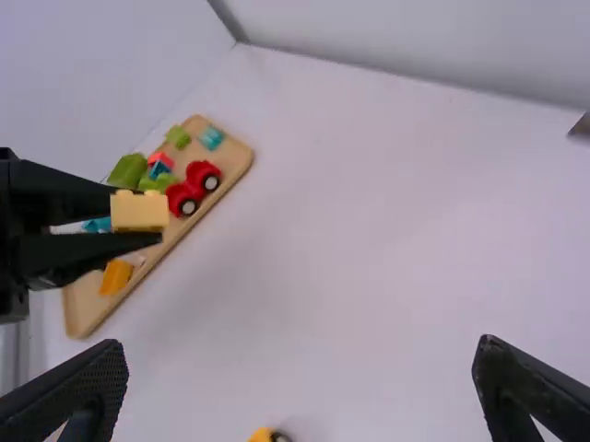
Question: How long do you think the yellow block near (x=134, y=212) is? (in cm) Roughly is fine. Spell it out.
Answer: three centimetres

